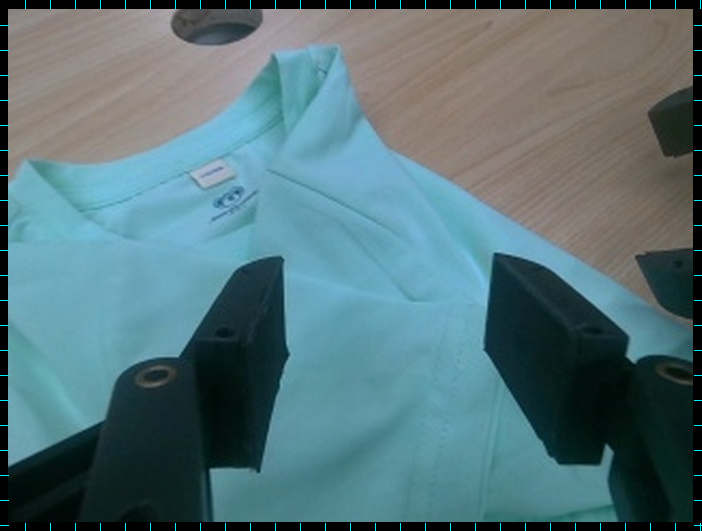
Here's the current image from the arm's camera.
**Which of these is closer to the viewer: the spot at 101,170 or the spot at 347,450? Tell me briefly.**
The spot at 347,450 is closest.

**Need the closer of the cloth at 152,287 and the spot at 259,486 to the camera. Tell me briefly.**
The spot at 259,486, it seems.

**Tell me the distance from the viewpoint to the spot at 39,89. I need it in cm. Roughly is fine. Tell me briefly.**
About 22cm.

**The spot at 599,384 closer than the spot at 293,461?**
yes

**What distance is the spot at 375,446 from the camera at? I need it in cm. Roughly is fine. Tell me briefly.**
I'd say 14cm.

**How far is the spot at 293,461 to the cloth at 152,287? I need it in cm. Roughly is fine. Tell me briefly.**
I'd say 8cm.

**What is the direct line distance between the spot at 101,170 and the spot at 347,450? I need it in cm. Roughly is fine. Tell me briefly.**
~14cm

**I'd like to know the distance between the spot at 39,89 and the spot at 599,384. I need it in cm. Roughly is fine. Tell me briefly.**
Around 26cm, point to point.

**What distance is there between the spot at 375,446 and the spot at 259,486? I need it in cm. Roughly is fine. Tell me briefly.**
The distance is about 3cm.

